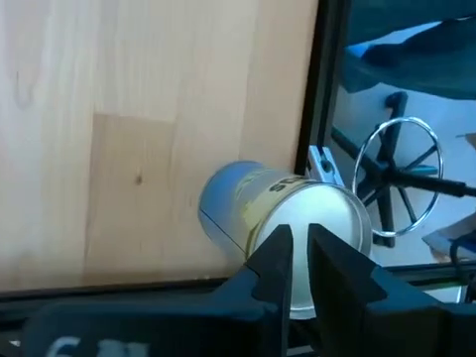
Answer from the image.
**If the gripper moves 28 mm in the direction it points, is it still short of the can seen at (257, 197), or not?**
yes

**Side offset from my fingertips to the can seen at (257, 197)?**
0.014 m left

